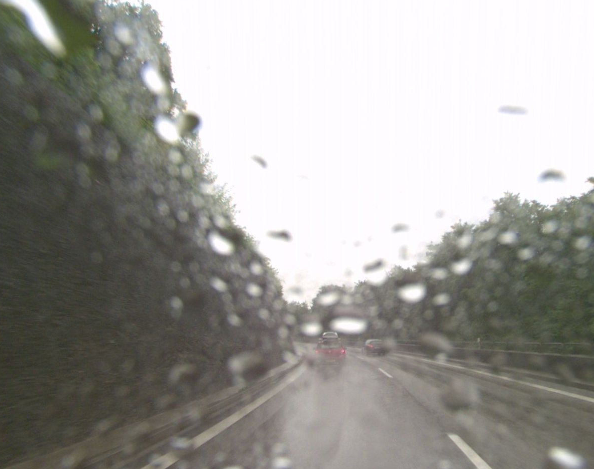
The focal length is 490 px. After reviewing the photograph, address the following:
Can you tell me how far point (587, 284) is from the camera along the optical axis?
2879cm

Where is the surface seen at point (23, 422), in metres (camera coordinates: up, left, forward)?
(-2.30, 3.32, 6.03)

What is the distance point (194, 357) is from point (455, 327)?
3709 cm

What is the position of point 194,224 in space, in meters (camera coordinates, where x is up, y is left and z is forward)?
(0.20, 3.39, 17.44)

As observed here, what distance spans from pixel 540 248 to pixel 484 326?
9.18 metres

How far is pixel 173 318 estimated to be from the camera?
11910 millimetres

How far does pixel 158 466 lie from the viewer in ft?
19.4

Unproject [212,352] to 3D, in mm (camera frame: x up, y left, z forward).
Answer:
(-3400, 2404, 14066)

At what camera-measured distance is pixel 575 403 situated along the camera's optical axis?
10.0 meters

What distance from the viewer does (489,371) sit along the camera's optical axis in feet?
62.9

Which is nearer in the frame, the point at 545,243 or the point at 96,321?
the point at 96,321

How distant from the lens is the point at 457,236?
214 feet

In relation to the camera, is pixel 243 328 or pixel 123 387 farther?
pixel 243 328

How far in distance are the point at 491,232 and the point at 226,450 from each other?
1942 inches

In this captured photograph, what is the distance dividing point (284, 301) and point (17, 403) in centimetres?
5464

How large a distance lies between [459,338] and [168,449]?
4052cm

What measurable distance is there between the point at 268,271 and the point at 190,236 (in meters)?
20.9

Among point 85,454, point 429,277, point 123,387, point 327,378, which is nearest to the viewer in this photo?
point 85,454

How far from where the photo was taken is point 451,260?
2584 inches

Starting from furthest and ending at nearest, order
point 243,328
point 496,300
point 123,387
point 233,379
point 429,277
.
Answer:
point 429,277, point 496,300, point 243,328, point 233,379, point 123,387

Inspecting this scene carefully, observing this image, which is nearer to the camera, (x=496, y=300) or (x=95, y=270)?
(x=95, y=270)

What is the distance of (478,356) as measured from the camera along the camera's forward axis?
1004 inches

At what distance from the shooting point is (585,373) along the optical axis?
1387cm
